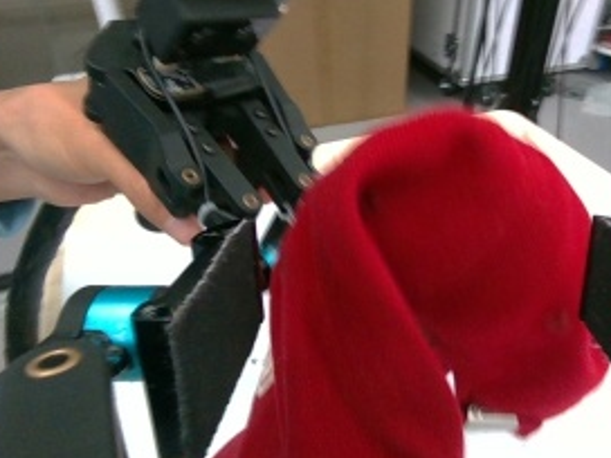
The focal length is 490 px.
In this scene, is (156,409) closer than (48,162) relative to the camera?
Yes

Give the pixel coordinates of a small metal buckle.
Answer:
(488, 420)

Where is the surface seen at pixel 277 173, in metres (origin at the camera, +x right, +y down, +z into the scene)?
(-0.011, -0.023, 0.207)

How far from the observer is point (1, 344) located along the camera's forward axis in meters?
1.276

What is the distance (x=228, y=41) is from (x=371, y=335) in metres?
0.148

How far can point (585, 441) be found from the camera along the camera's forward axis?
0.902 ft

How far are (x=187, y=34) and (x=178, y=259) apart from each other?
28.3cm

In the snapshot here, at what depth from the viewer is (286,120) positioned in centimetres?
21.8

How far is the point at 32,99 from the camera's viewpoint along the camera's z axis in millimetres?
220

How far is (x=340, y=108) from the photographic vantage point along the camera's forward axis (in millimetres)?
2027

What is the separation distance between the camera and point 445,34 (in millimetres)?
2127

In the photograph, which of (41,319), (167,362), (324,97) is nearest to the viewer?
(167,362)

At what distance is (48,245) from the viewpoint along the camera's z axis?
10.94 inches

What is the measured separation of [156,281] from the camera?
42.3 cm

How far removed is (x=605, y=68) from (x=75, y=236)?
2880 mm

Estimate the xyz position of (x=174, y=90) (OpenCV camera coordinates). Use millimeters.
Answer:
(-49, -53, 195)

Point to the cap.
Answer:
(423, 297)

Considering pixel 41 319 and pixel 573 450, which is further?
pixel 41 319

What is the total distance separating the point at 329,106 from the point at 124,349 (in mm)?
2010
